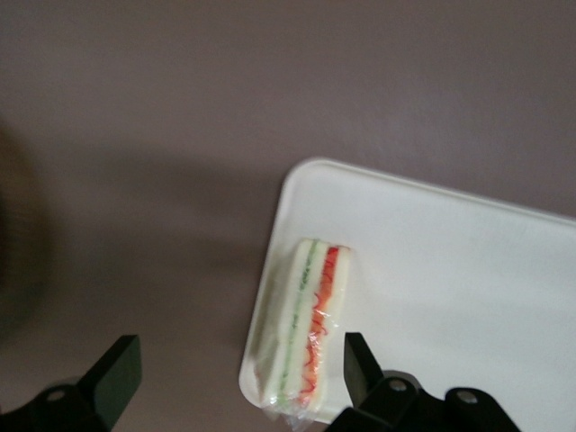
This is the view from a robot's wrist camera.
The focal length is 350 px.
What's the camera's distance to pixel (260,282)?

Approximately 35cm.

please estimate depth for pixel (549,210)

Roughly 33cm.

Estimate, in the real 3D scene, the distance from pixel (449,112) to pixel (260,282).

24cm

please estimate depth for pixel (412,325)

Approximately 36cm.

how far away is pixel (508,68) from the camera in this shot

Its depth is about 31cm.

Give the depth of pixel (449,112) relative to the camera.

Around 32cm.

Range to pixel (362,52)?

The camera is 31cm from pixel (362,52).

